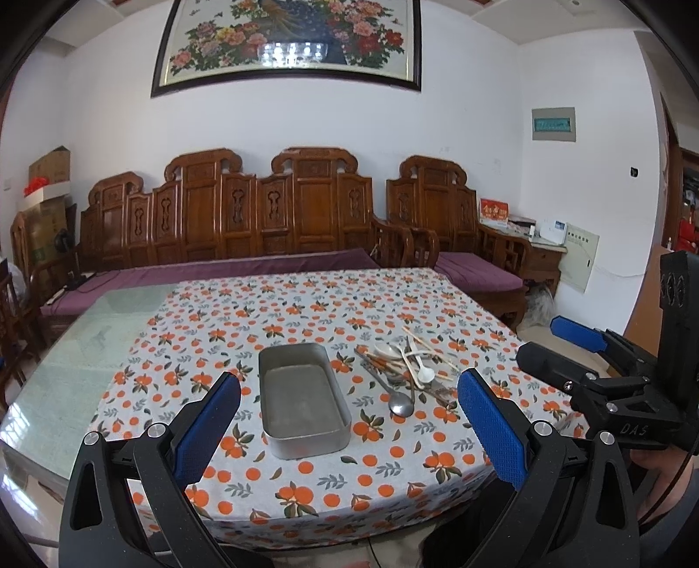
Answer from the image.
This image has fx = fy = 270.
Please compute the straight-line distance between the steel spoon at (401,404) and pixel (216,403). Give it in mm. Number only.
384

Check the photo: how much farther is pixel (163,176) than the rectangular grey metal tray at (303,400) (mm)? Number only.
858

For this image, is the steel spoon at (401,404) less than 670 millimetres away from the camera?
yes

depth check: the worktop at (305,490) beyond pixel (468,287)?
no

